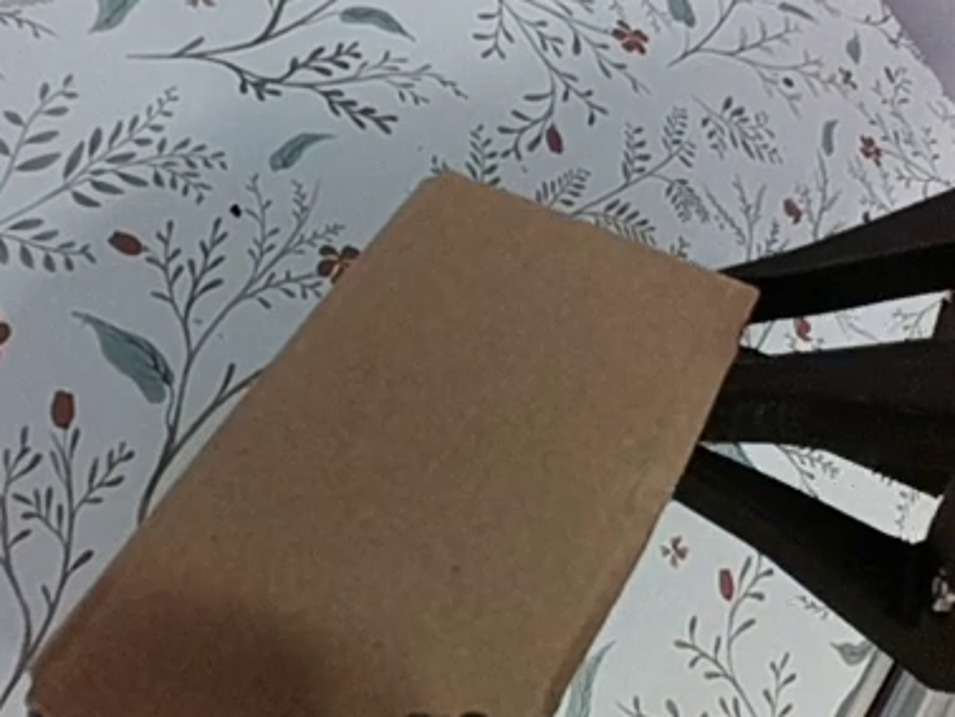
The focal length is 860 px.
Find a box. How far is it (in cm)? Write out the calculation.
Pixel: (408, 531)
Opposite edges: (248, 394), (582, 652)
Apparent size = sqrt((582 - 248)**2 + (652 - 394)**2) = 422 px
Real size ~ 5.7 cm
Depth = focal length * real size / apparent size = 860 * 5.7 / 422 = 11.6 cm
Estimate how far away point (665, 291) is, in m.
0.132
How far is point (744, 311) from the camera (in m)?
0.131
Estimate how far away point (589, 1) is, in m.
0.347
